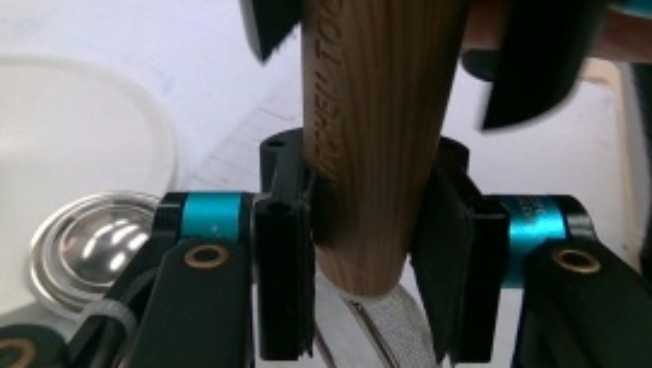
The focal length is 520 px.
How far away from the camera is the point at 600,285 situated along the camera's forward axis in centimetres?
7.0

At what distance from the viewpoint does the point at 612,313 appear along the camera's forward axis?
0.065m

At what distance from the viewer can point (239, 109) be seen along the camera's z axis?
348 mm

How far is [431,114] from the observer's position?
0.084m

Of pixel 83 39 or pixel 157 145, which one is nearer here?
pixel 157 145

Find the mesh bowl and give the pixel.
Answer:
(400, 354)

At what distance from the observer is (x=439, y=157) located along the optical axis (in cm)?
10.1

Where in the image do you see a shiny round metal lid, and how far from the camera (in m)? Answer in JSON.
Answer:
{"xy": [92, 251], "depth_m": 0.231}

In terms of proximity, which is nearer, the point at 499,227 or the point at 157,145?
the point at 499,227

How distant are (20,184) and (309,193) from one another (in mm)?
226

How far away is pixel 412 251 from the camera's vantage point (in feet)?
0.372

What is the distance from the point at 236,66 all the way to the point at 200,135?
3.44 inches

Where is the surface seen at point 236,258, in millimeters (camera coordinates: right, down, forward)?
(-13, 10, 74)

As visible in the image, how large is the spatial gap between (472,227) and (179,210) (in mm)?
48

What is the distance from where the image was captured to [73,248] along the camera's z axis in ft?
0.759

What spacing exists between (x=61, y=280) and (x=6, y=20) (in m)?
0.271

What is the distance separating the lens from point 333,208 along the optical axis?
98 mm

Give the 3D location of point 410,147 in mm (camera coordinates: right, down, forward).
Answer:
(14, -6, 87)

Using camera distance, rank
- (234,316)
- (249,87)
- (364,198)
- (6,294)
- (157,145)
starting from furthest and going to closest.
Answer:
(249,87)
(157,145)
(6,294)
(364,198)
(234,316)
